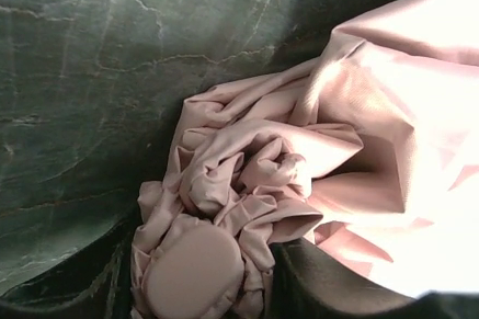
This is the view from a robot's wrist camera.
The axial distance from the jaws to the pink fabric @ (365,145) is 7 millimeters.
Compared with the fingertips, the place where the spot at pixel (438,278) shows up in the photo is lower.
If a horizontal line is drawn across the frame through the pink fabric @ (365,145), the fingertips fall below it.
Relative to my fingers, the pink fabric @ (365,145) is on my right.
